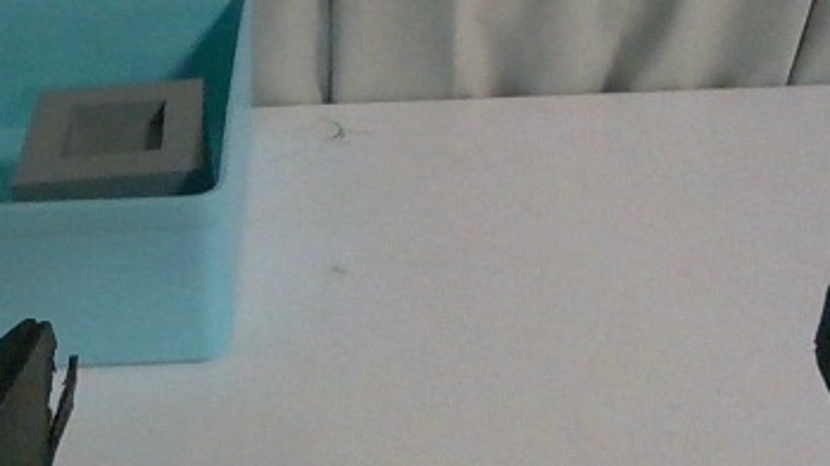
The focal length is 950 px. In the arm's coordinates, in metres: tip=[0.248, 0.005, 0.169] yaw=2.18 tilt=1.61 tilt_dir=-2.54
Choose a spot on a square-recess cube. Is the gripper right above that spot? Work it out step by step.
Square-recess cube: at (117, 141)
Where the gripper would land: below the picture
Gap right in the picture: about -0.116 m
Gap up in the picture: about 0.342 m
Picture right, in the arm's axes = (cos(yaw), sin(yaw)) = (cos(2.18), sin(2.18)) = (-0.572, 0.820)
Picture up, in the arm's axes = (-sin(yaw), cos(yaw)) = (-0.820, -0.572)
Move = gap right * picture right + gap up * picture up = -0.116 * (-0.572, 0.820) + 0.342 * (-0.820, -0.572) = (-0.214, -0.291) m
Goal = tip + move = (0.248, 0.005) + (-0.214, -0.291) = (0.034, -0.286) m
Length of the move = sqrt((-0.214)^2 + (-0.291)^2) = 0.361 m
Lined up (within 0.02 m)? 0.361 >= 0.02, so no
